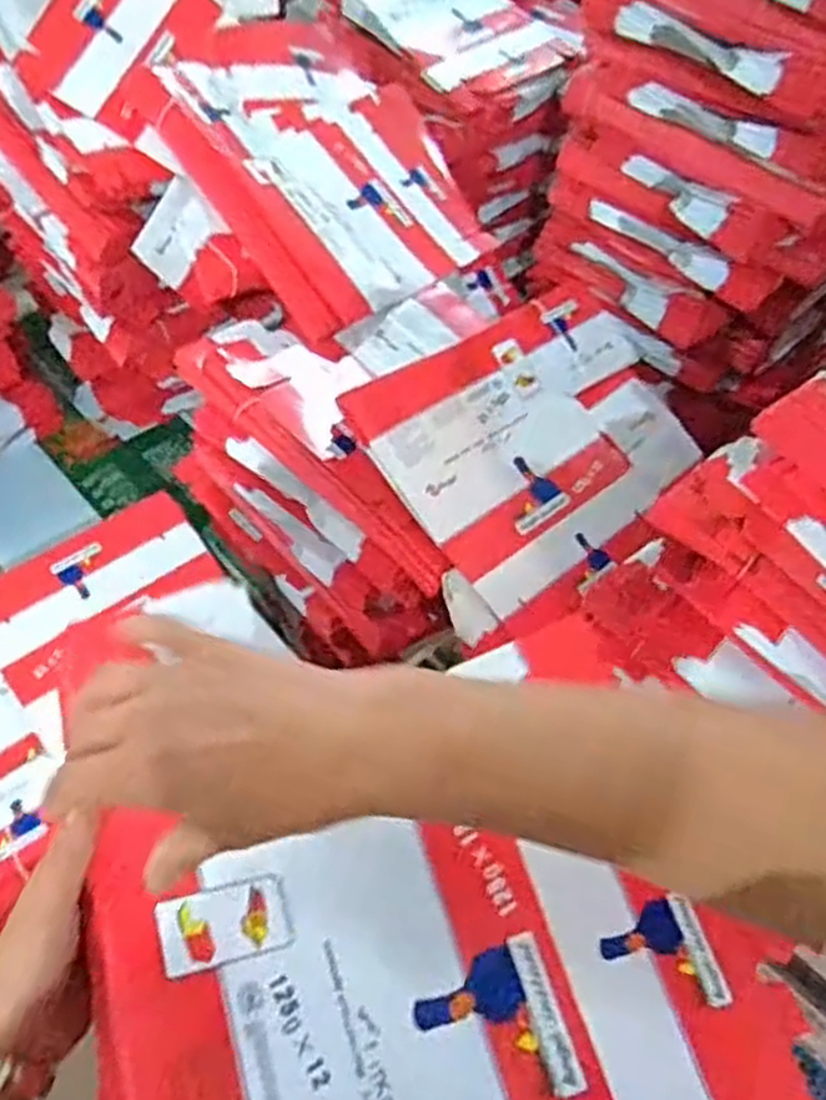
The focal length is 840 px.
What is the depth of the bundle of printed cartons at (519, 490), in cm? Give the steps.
Opposite edges: (412, 516), (656, 388)
Physical span ≈ 28.4 cm
Span in pixels = √((656 − 412)² + (516 − 388)²) = 276 px
Distance = focal length × physical span ÷ span in pixels = 840 × 28.4 ÷ 276 = 86.4 cm
